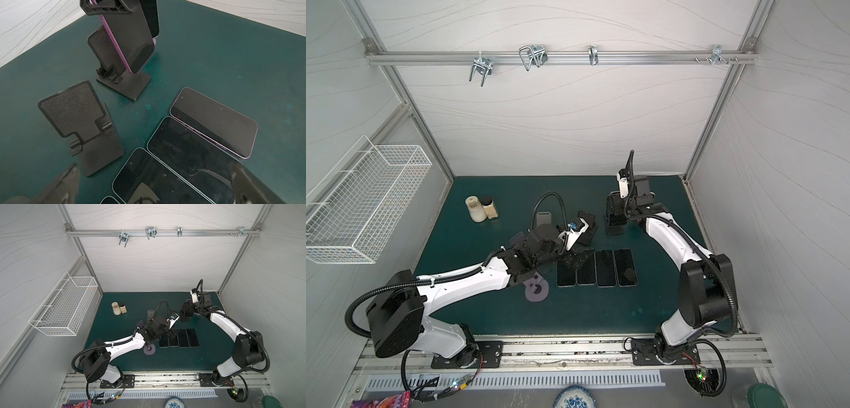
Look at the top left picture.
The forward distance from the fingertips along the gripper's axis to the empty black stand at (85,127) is 13.1 cm.
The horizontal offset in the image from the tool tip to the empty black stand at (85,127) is 10.1 cm to the left.
